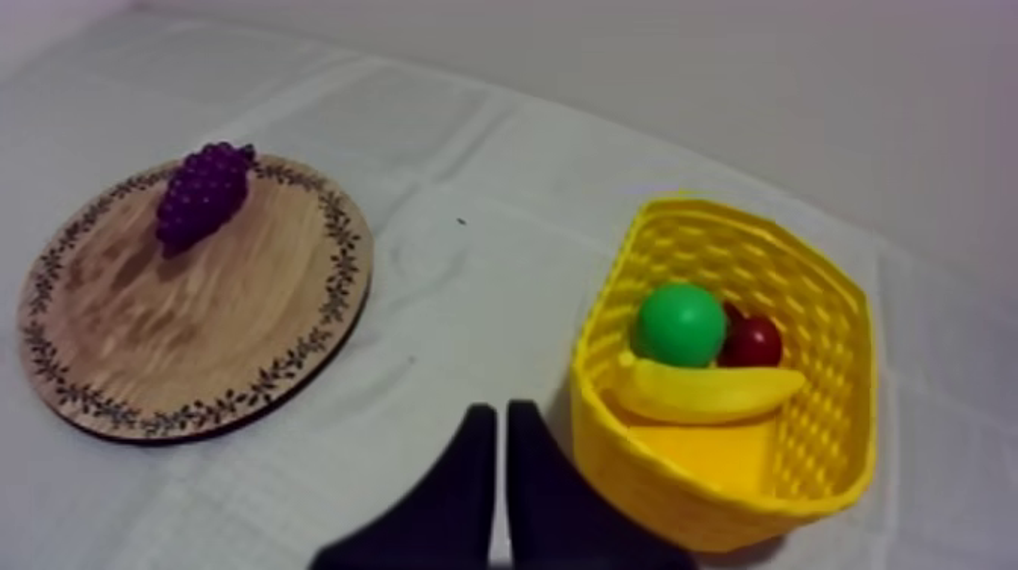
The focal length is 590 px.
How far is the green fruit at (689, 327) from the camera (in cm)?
42.0
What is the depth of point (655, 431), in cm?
39.1
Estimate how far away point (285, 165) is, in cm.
51.1
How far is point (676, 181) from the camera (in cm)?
60.4
